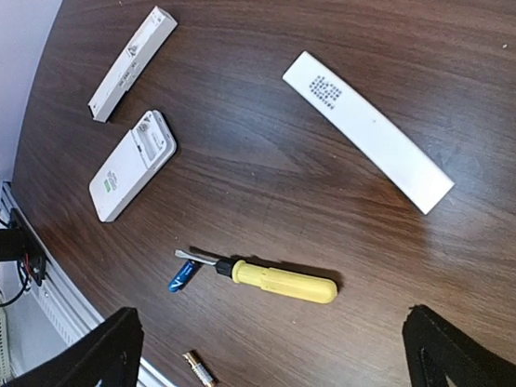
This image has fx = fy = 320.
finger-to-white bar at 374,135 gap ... 6 inches.
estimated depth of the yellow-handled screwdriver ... 8 inches.
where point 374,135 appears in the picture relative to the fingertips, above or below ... Above.
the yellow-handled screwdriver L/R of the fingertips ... Right.
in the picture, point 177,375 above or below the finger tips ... Below.
